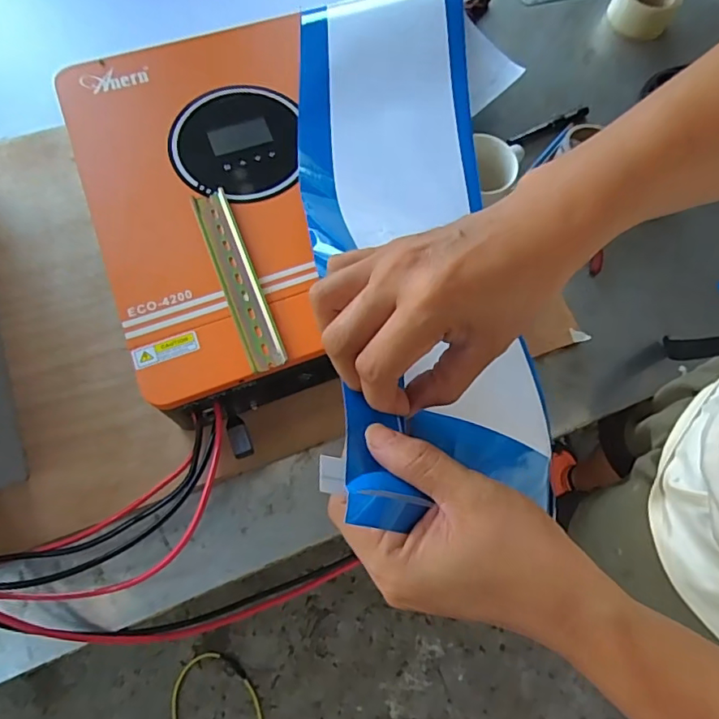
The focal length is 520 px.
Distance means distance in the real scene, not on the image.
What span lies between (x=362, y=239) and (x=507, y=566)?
32.9 centimetres

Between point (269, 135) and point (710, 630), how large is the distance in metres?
0.627

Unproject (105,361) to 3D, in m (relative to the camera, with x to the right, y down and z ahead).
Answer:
(-0.291, 0.002, 0.598)

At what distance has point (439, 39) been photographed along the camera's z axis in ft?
2.085

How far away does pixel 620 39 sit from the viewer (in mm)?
839

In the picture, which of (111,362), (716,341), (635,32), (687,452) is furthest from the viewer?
(635,32)

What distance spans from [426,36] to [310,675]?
49.14 inches

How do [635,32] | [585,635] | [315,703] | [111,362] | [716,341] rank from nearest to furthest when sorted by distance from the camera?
[585,635] → [716,341] → [111,362] → [635,32] → [315,703]

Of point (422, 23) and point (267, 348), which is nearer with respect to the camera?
point (267, 348)

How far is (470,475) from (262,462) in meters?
0.371

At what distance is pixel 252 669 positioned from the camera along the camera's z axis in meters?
1.170

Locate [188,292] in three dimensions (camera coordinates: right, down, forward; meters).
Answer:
(-0.166, -0.065, 0.505)

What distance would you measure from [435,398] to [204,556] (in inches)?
14.97

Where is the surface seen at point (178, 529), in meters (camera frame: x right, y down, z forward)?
(-0.196, 0.183, 0.562)

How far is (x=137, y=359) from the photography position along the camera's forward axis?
47.9 cm

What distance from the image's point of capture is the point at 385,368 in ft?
0.831

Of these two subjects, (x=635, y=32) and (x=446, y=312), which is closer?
(x=446, y=312)

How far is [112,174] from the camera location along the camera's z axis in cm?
55.3

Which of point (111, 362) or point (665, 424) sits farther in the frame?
point (111, 362)

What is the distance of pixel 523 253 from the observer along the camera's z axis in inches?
9.94

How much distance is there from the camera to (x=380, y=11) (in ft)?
2.123

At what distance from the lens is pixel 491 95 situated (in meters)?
0.733

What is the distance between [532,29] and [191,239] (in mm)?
673
